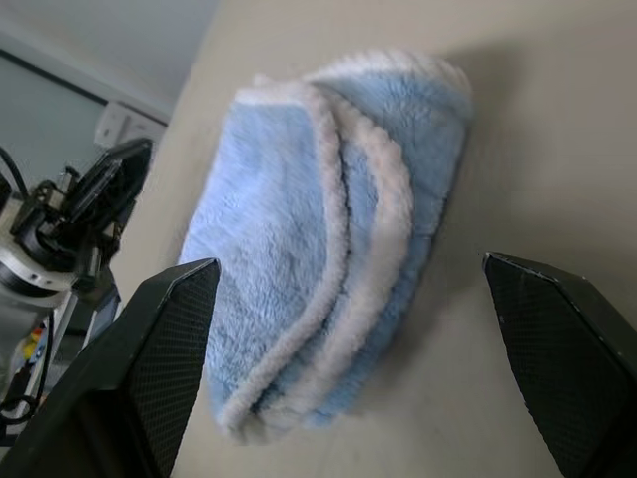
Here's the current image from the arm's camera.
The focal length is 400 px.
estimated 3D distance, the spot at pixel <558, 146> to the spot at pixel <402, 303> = 5.6 centimetres.
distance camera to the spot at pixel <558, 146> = 9.6 centimetres.
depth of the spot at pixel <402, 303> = 11.1 centimetres.
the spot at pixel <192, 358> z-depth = 8.1 centimetres.
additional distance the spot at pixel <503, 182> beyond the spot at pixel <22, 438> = 5.5 centimetres.
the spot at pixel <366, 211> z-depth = 10.4 centimetres.
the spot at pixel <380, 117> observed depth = 11.0 centimetres.
